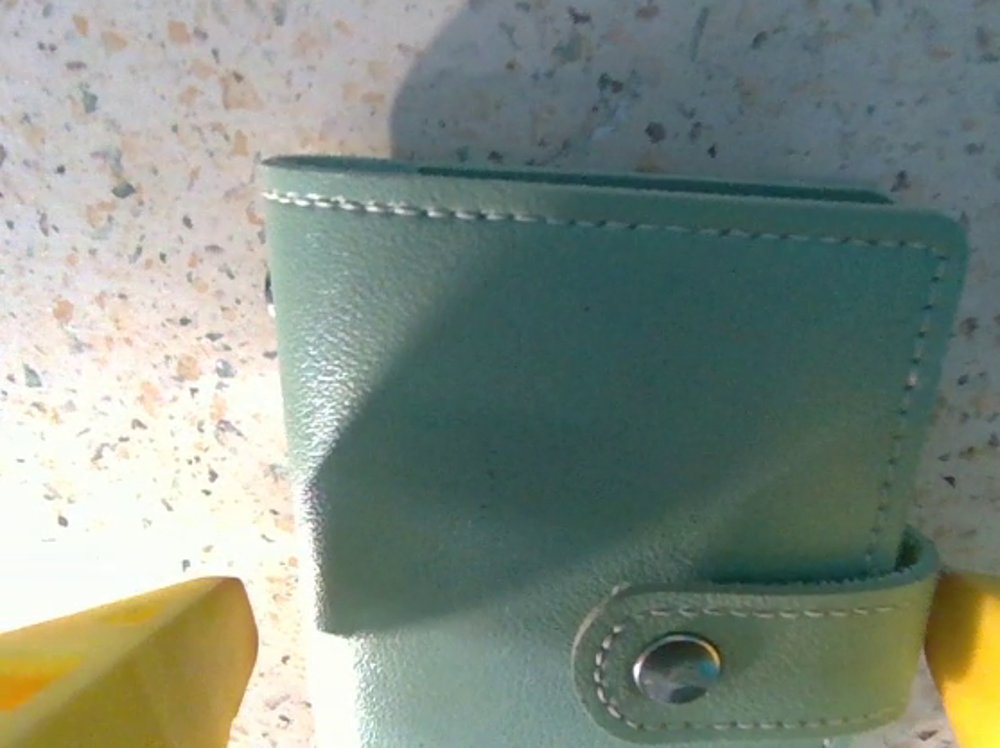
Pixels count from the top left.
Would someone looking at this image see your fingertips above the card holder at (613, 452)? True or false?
False
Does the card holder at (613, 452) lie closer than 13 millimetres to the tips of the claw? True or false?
False
